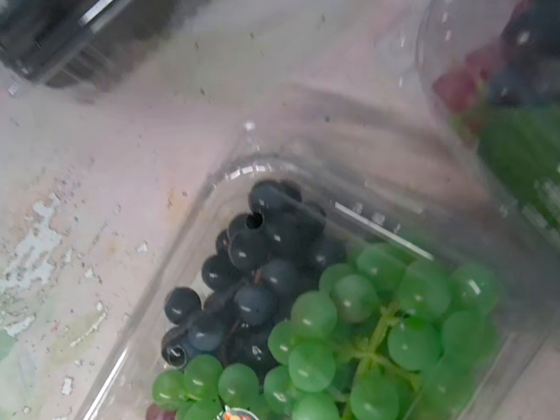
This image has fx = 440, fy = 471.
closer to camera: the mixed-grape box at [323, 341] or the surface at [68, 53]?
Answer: The mixed-grape box at [323, 341] is nearer the lens.
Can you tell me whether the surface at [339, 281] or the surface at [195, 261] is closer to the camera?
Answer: Closer: the surface at [339, 281]
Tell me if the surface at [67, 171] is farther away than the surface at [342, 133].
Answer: yes
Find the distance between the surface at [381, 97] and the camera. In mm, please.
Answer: Maybe 278 millimetres.
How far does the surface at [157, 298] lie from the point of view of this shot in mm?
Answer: About 282 millimetres from the camera.
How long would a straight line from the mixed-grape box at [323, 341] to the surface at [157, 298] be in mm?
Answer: About 142 millimetres apart.
